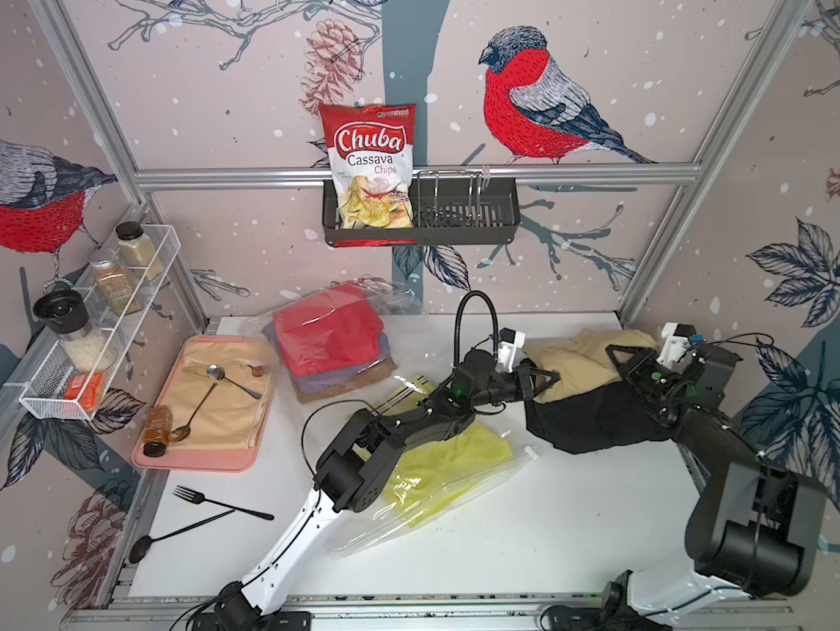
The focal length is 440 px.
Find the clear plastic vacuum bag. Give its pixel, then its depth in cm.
(326, 340), 105.9 cm
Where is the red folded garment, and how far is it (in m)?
(334, 328), 1.076 m
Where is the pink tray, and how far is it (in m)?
(212, 413), 1.033 m
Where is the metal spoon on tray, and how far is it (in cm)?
(219, 374), 109.5 cm
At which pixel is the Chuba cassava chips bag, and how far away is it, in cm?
(372, 163), 83.8 cm
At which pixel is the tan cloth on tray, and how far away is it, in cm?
(221, 390), 107.8 cm
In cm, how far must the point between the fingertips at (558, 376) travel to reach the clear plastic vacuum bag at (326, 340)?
52.4
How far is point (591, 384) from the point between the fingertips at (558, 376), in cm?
6.5
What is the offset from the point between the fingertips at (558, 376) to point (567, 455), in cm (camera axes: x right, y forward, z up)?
3.8, 4.9, -16.9
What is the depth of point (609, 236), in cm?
111.7
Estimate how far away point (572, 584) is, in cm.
80.0
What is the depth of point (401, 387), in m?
1.019
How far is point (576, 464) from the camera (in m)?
0.947
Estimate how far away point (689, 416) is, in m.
0.651
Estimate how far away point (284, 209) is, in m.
1.035
